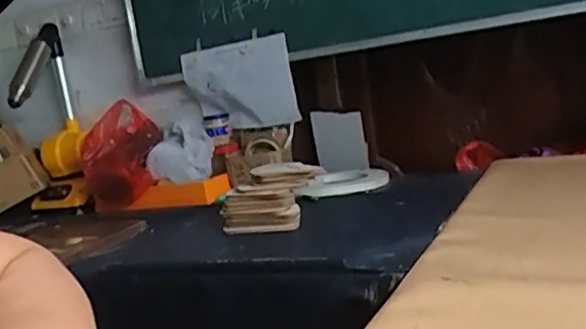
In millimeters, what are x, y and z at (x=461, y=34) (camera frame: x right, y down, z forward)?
(373, -289, 1345)

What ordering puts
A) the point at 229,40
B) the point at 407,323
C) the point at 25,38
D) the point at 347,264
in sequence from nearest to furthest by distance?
the point at 407,323
the point at 347,264
the point at 229,40
the point at 25,38

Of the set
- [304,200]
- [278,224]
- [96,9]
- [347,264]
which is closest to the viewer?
[347,264]

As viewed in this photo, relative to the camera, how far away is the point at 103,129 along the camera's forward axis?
1583mm

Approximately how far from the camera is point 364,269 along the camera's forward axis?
76.4 centimetres

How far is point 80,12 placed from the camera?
1682 millimetres

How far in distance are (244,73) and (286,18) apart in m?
0.17

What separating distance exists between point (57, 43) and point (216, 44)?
557 millimetres

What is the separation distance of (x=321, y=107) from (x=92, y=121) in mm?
645

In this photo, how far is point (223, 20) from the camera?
1437 mm

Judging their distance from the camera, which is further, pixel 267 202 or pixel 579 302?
pixel 267 202

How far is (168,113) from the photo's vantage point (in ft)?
5.14

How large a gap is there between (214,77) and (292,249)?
68.8 cm

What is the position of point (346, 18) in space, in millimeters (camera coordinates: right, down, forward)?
(118, -323, 1341)

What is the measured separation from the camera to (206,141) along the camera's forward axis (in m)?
1.51

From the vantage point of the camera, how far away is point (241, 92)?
1.48 meters

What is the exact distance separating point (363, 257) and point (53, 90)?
1283 millimetres

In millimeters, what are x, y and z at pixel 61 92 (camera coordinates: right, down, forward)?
(-660, -204, 1743)

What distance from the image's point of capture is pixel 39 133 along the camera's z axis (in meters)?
1.74

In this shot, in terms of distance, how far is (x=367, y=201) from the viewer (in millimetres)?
1104

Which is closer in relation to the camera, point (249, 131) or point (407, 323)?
point (407, 323)

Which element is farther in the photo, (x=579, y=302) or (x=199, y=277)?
(x=199, y=277)

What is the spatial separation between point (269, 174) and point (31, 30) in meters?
1.14
